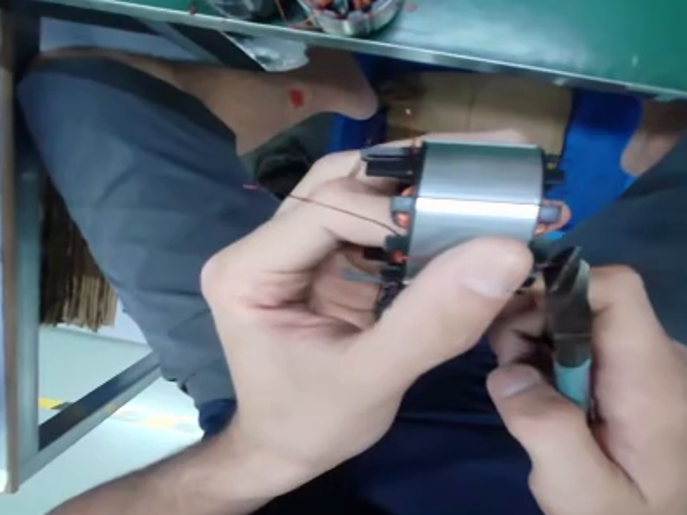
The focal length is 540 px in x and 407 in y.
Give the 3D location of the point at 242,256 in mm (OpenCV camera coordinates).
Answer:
(-30, 0, 162)

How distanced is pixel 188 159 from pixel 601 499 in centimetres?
40.4

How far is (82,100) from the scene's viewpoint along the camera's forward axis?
1.371 ft

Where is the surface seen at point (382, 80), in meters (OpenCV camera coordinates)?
(0.062, -0.373, 1.002)

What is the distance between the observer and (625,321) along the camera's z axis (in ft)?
0.516

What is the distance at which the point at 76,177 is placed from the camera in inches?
16.84

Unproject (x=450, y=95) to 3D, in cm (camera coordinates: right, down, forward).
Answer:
(17.4, -34.0, 99.9)

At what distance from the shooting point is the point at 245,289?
0.161 metres

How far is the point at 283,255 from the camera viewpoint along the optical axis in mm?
154

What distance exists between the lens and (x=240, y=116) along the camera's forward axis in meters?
0.598

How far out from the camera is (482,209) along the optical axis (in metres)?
0.124

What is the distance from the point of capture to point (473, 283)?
0.387 feet

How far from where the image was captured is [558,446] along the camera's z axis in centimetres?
15.1
